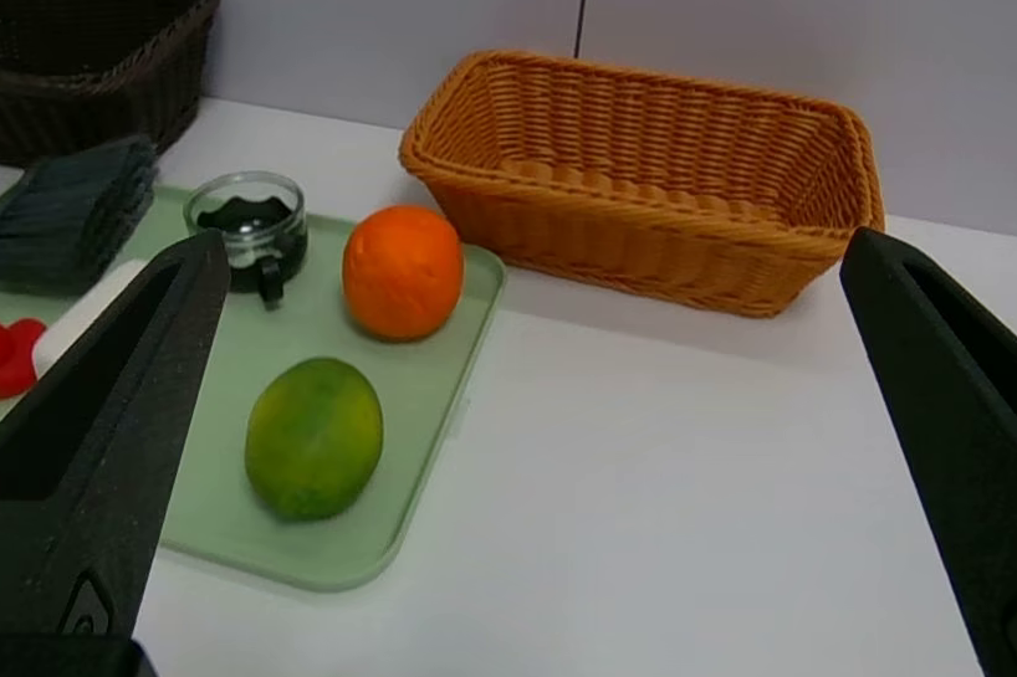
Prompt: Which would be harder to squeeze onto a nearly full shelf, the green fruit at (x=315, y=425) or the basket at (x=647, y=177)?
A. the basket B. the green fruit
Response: A

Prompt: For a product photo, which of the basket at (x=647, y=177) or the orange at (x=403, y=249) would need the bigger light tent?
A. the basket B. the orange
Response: A

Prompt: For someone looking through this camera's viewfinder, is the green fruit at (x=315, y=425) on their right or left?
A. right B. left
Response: B

